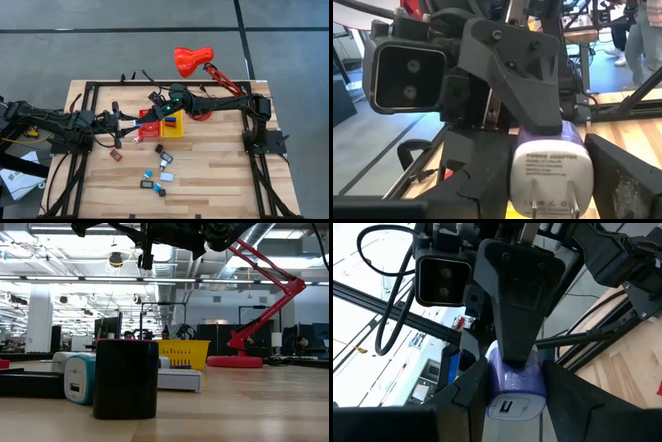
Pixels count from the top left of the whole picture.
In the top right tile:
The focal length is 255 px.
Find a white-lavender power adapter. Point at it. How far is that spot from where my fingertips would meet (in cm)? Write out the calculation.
Where the fingertips would meet: pixel (550, 143), depth ≈ 11.0 cm
White-lavender power adapter: pixel (551, 177), depth ≈ 8.9 cm
Forward = object depth − fingertip depth = 8.9 − 11.0 = -2.1 cm
Right of the fingertips ≈ -0.2 cm
Down from the fingertips ≈ 0.8 cm
Straight-line distance = √(forward² + right² + down²) = √((-2.1)² + (-0.2)² + 0.8²) = 2.3 cm
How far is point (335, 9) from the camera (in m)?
0.285
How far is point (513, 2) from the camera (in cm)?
16.1
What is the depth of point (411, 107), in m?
0.168
